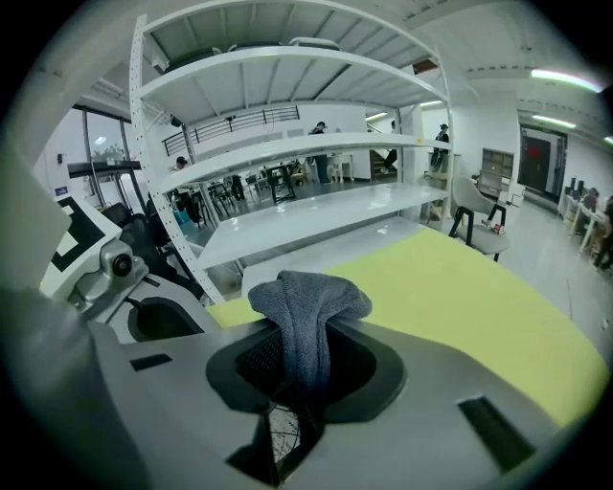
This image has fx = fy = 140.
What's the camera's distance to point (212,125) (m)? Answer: around 4.35 m
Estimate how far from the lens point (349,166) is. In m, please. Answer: around 3.65 m
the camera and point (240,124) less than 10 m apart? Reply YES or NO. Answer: YES
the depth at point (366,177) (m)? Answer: around 3.40 m
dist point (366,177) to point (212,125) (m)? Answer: around 6.45 m
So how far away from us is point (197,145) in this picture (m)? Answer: around 4.54 m
